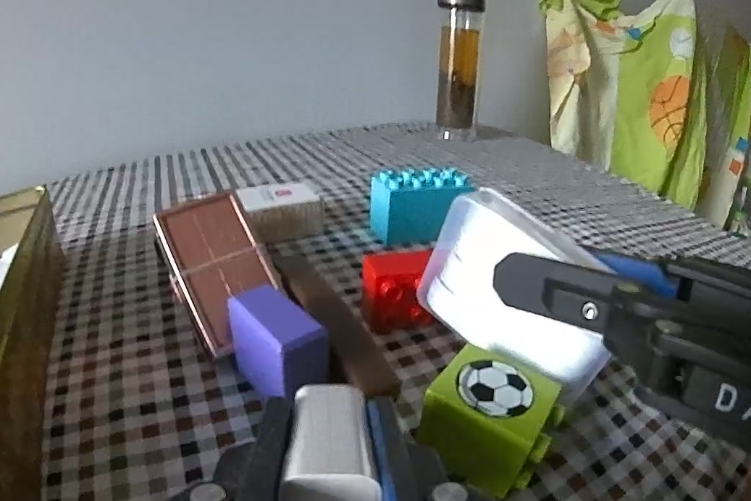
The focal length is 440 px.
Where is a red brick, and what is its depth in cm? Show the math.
Location: (394, 291)
Opposite edges: (394, 251), (399, 329)
Apparent size = sqrt((399 - 394)^2 + (329 - 251)^2) = 78 px
Real size: about 3.7 cm
Distance from the camera = focal length * real size / apparent size = 440 * 3.7 / 78 = 20.9 cm
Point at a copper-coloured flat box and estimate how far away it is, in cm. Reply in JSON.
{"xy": [219, 257], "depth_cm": 18.8}
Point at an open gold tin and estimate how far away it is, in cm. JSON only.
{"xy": [0, 354], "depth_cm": 12.3}
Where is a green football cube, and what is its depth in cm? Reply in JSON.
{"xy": [492, 427], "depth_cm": 11.9}
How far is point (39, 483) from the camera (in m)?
0.125
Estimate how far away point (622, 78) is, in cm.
60.3
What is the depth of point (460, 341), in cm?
19.9
